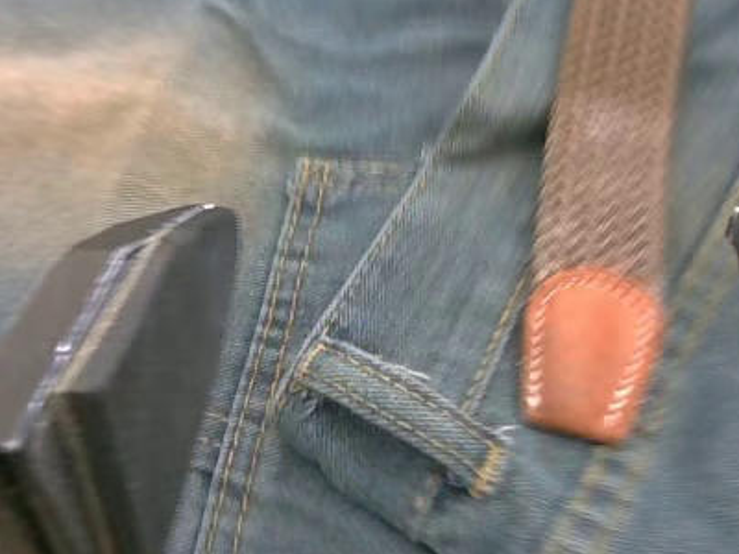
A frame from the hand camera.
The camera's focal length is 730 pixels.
depth check: the surface at x=48, y=519 vs the surface at x=254, y=344, which is farther
=> The surface at x=254, y=344
Estimate depth: the surface at x=137, y=366.
=> Roughly 2.8 in
What distance separates the surface at x=497, y=349 from the camera?
=> Roughly 6.8 in
Let me know the depth of the surface at x=119, y=322.
=> Roughly 2.8 in
Estimate, in the real 3D scene, the distance from the surface at x=497, y=349 to the surface at x=137, y=366.
=> Roughly 4.5 in
the depth at the surface at x=85, y=357?
=> Roughly 2.6 in
Work out how far the surface at x=294, y=181 is from the camera's viewpoint.
=> Roughly 8.0 in
